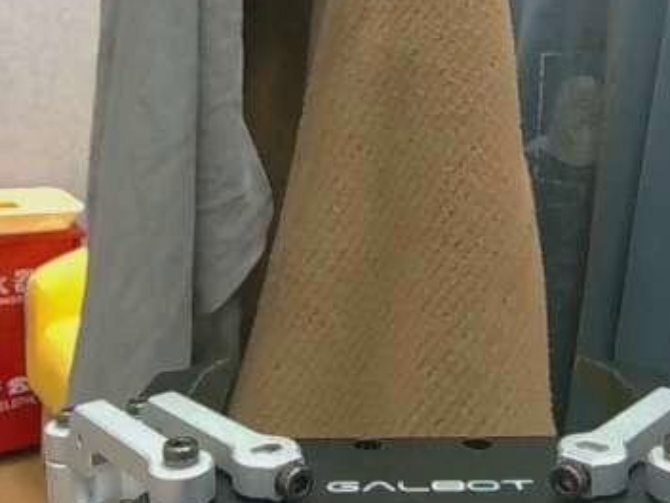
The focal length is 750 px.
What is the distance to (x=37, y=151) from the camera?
187.5 cm

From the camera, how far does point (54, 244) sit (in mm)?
1710

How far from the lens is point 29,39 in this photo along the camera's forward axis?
5.902 feet

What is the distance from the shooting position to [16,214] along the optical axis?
165.1 centimetres

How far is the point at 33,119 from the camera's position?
185.0cm

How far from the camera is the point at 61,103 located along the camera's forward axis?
1879 millimetres
